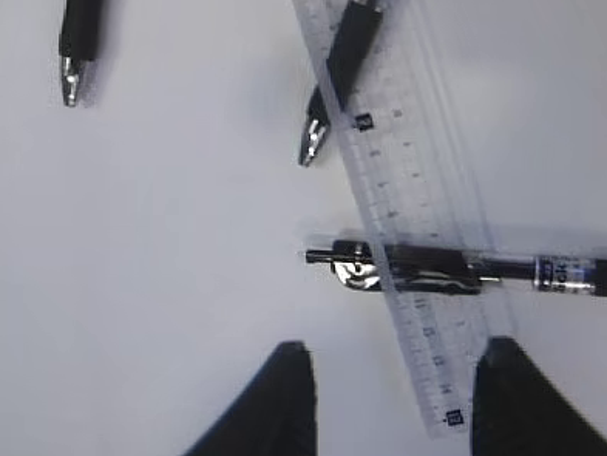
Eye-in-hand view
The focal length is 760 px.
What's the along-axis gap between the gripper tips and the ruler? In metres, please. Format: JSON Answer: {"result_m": 0.131}
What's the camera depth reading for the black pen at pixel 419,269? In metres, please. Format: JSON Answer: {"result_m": 0.243}
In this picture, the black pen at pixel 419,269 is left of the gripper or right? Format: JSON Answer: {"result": "right"}
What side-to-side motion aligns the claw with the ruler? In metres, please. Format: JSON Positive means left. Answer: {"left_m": -0.006}
